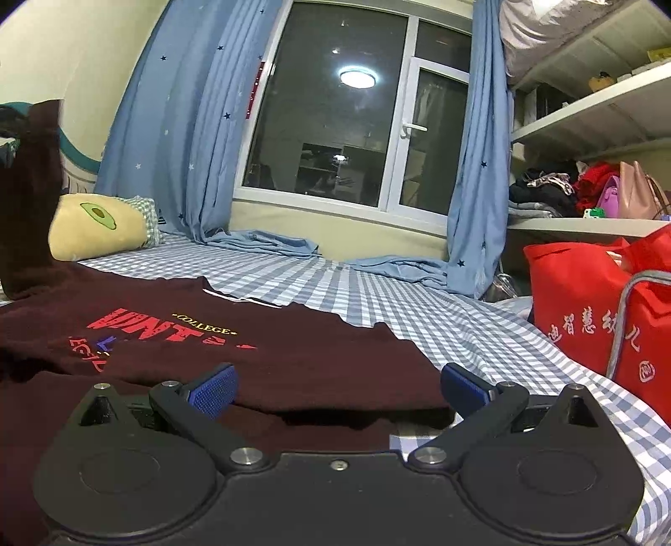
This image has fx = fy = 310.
Input: Give me the range from the camera to the point at (x=259, y=220). Roughly is fine. Don't use digits.
Output: one thousand five hundred sixty-nine millimetres
Input: Point to a dark maroon sweatshirt.
Output: (x=260, y=349)
Input: Report the depth value at the red bag at (x=587, y=311). Roughly is fine. Don't use digits.
Output: four hundred seventy-nine millimetres
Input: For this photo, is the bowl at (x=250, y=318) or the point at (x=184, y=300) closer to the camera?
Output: not in view
